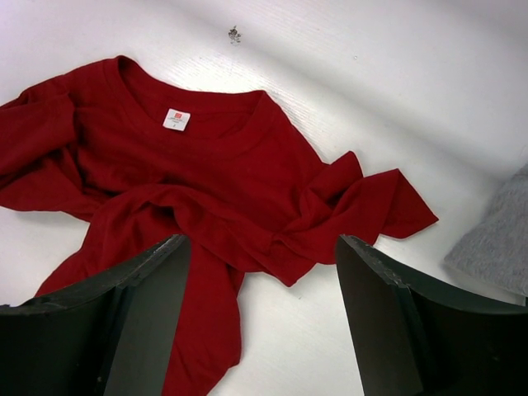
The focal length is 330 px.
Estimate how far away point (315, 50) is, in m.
0.368
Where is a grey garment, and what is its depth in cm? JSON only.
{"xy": [490, 253], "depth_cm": 27.5}
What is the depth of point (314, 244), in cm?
30.0
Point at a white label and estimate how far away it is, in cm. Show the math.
Pixel: (176, 120)
Opposite edges: (165, 117), (187, 123)
Apparent size = √((187 - 165)² + (123 - 117)²) = 23 px
Physical size ≈ 2.6 cm
Depth = focal length × physical size / apparent size = 330 × 2.6 / 23 = 37.3 cm
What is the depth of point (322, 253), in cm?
29.9
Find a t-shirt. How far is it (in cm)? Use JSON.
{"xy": [151, 160], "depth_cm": 34.6}
